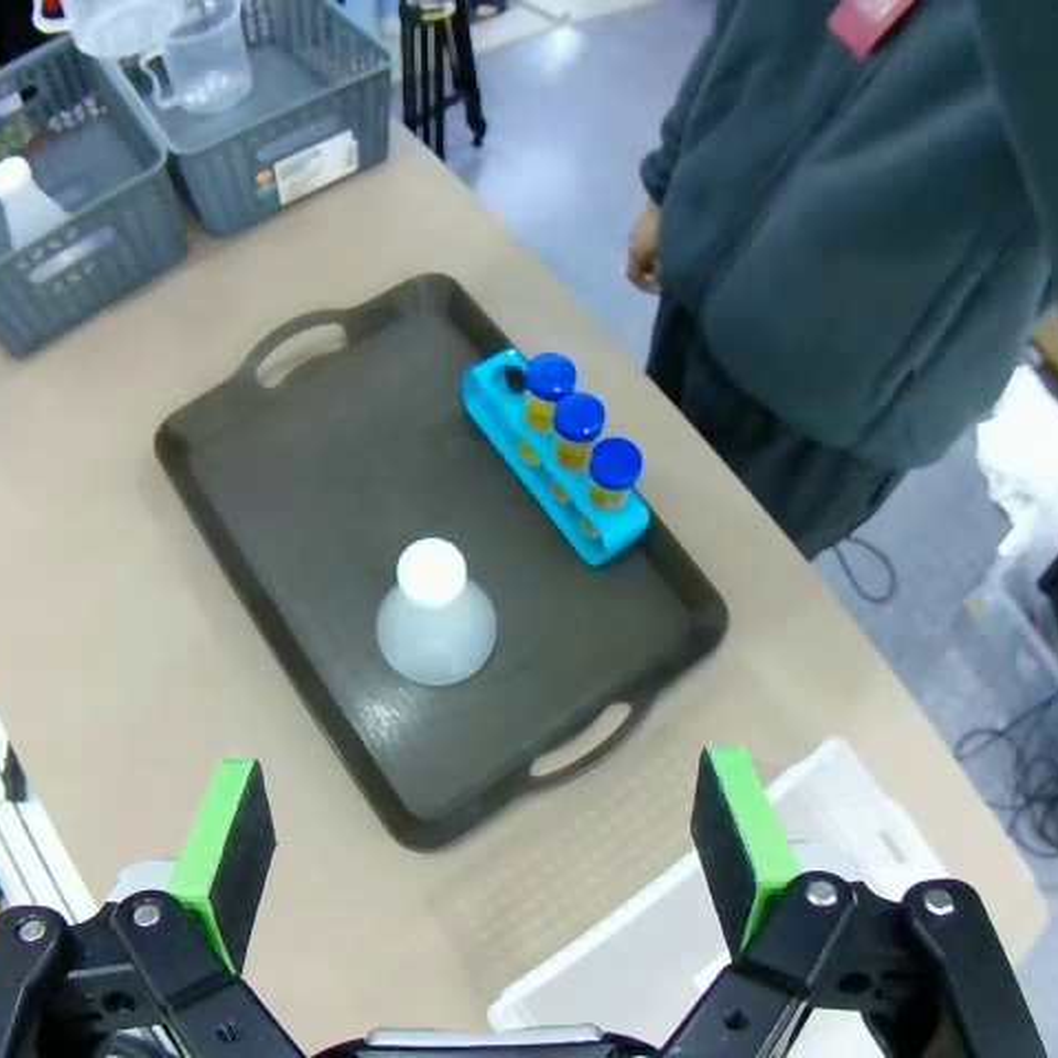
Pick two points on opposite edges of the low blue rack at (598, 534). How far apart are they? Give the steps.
True size ≈ 17.4 cm
Opposite edges: (480, 364), (627, 548)
Size in the image = √((627 - 480)² + (548 - 364)²) = 236 px
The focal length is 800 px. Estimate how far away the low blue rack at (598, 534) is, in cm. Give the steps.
Distance = focal length × true size / size in the image = 800 × 17.4 / 236 = 59.0 cm
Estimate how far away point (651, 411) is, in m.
0.643
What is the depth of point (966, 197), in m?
0.359
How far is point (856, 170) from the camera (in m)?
0.411
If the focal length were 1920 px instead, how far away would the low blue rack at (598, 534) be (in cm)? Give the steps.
Distance = focal length × true size / size in the image = 1920 × 17.4 / 236 = 141.6 cm
